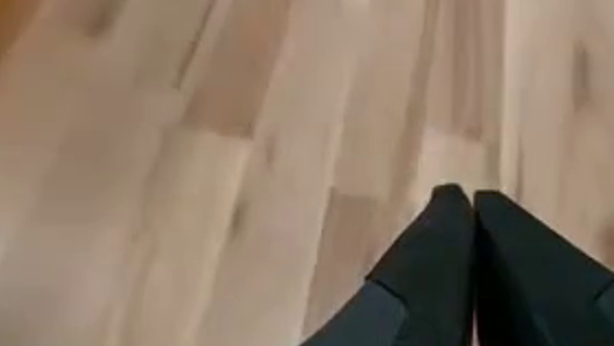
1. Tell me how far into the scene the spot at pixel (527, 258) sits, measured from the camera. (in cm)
The depth is 7.8 centimetres.
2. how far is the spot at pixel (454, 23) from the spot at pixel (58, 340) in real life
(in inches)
About 10.8 inches.
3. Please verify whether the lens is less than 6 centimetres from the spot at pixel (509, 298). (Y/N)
N
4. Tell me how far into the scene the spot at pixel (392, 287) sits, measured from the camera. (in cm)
Roughly 7.2 centimetres from the viewpoint.
